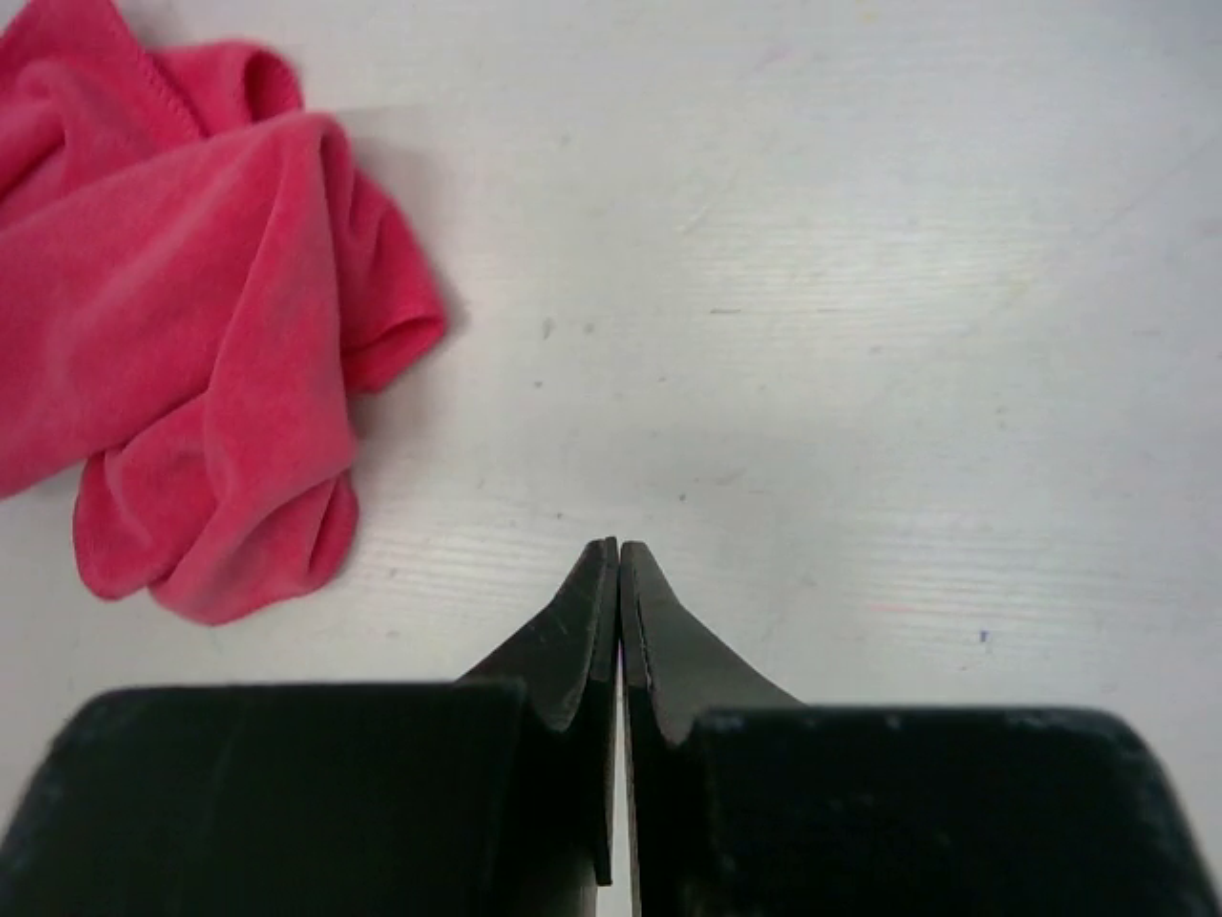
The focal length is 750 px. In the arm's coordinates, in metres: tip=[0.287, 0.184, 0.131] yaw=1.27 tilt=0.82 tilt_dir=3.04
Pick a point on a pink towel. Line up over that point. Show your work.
Pink towel: pixel (210, 277)
Going straight down, the gripper lands at: (692, 496)
Offset right in the picture ~ -0.153 m
Offset up in the picture ~ 0.074 m
Picture right, in the arm's axes = (cos(yaw), sin(yaw)) = (cos(1.27), sin(1.27)) = (0.296, 0.955)
Picture up, in the arm's axes = (-sin(yaw), cos(yaw)) = (-0.955, 0.296)
Move = offset right * picture right + offset up * picture up = -0.153 * (0.296, 0.955) + 0.074 * (-0.955, 0.296) = (-0.116, -0.124) m
Goal = tip + move = (0.287, 0.184) + (-0.116, -0.124) = (0.171, 0.060) m
Distance to move = sqrt((-0.116)**2 + (-0.124)**2) = 0.170 m
Lined up before the move (within 0.02 m)? 0.170 >= 0.02, so no
